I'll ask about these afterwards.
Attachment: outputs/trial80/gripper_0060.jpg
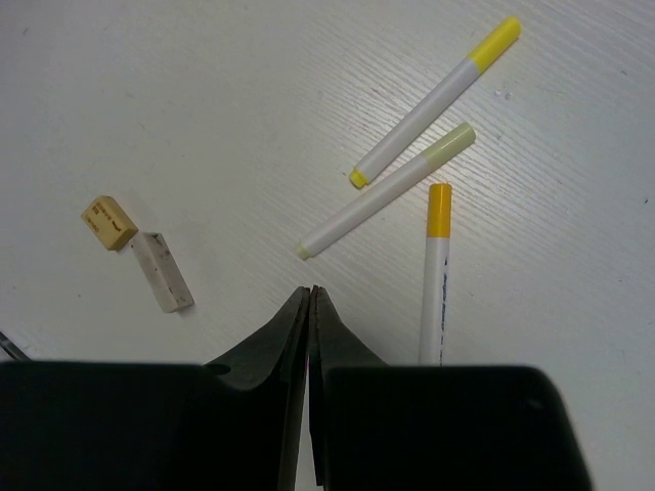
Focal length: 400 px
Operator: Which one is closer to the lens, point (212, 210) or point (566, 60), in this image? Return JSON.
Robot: {"result": "point (566, 60)"}
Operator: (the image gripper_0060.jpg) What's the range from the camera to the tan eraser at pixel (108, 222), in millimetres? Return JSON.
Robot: {"result_mm": 268}
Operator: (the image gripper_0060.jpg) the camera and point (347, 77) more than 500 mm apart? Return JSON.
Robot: {"result": false}
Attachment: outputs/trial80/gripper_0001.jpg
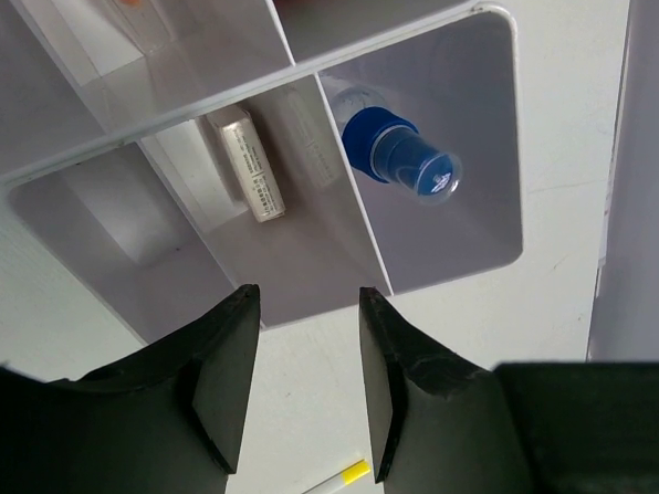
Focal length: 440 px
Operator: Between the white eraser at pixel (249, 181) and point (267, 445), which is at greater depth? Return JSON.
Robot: {"result": "point (267, 445)"}
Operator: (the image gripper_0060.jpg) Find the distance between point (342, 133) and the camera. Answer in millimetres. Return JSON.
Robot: {"result_mm": 244}
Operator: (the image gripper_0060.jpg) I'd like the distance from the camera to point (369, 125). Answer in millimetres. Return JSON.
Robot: {"result_mm": 240}
